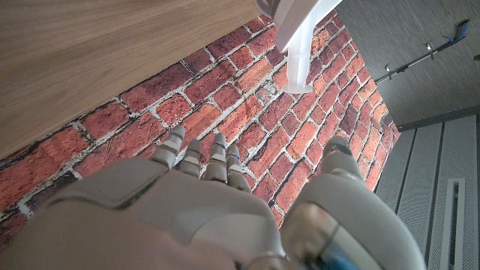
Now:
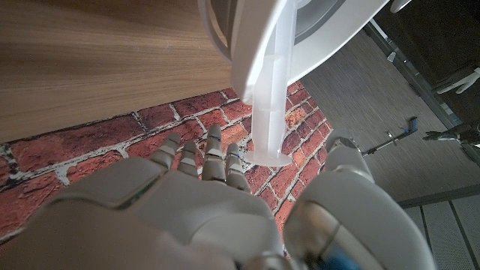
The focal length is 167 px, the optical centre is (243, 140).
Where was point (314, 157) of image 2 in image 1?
[334, 82]
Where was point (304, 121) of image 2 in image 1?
[328, 45]
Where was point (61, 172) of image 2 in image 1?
[153, 111]
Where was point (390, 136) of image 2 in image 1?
[428, 48]
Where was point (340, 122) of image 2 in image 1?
[370, 38]
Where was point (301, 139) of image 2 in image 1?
[323, 66]
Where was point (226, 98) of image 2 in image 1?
[250, 33]
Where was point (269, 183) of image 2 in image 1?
[292, 109]
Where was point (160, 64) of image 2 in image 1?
[200, 14]
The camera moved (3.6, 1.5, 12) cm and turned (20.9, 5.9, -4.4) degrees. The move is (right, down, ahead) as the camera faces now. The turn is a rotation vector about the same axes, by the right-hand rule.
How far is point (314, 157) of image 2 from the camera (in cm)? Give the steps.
In image 1: (334, 82)
Lens distortion: small
Without the rotation = (334, 82) rotated by (-20.9, -5.9, 4.4) degrees = (311, 152)
Parallax in y = 152 - 157 = -5 px, too small to triangulate
Depth by eye ~ 74.4 cm
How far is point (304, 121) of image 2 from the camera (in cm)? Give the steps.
In image 1: (328, 45)
Lens distortion: small, but non-square pixels can throw off triangulation
Depth by eye ~ 82.6 cm
